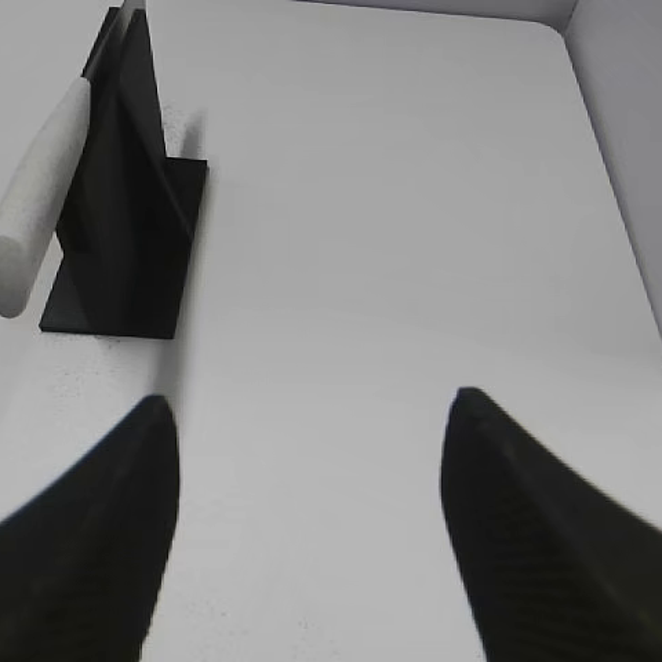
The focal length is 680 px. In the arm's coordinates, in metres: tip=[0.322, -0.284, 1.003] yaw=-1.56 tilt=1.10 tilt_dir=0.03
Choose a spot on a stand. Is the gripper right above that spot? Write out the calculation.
Stand: at (133, 206)
Going straight down, the gripper lands: below the image
Error right in the image ~ -0.108 m
Error up in the image ~ 0.243 m
Image right, in the arm's axes = (cos(yaw), sin(yaw)) = (cos(-1.56), sin(-1.56)) = (0.011, -1.000)
Image up, in the arm's axes = (-sin(yaw), cos(yaw)) = (1.000, 0.011)
Move = error right * image right + error up * image up = -0.108 * (0.011, -1.000) + 0.243 * (1.000, 0.011) = (0.242, 0.111) m
Goal = tip + move = (0.322, -0.284) + (0.242, 0.111) = (0.564, -0.173) m
Distance to move = sqrt(0.242**2 + 0.111**2) = 0.266 m
Lined up (within 0.02 m)? 0.266 >= 0.02, so no
